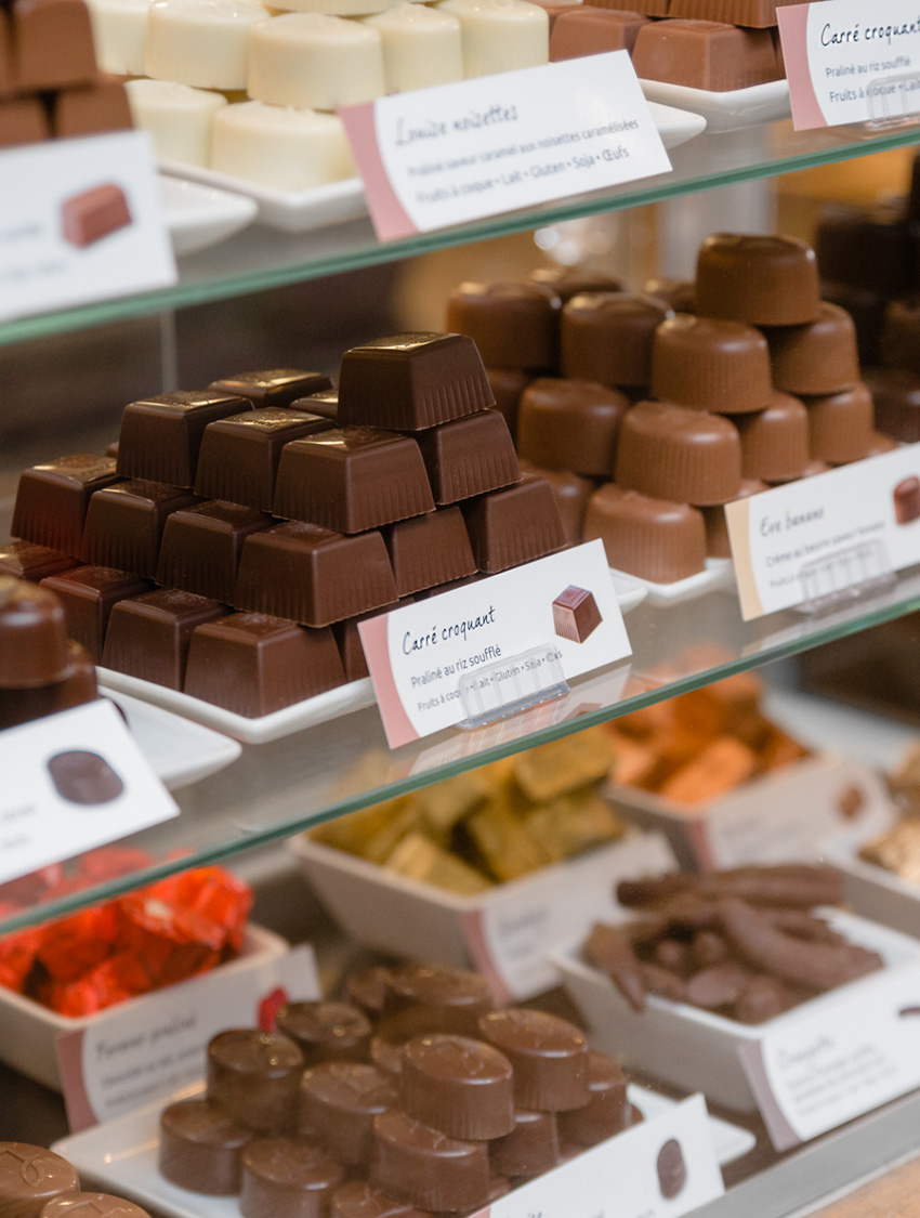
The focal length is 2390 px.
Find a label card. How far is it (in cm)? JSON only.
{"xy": [502, 142], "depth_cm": 59.5}
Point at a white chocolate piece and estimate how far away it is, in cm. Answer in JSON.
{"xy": [280, 146], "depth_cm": 59.7}
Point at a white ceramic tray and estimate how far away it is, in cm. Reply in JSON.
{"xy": [284, 200], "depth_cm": 58.4}
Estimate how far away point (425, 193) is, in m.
0.580
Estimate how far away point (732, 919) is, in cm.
83.1
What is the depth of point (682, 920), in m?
0.844
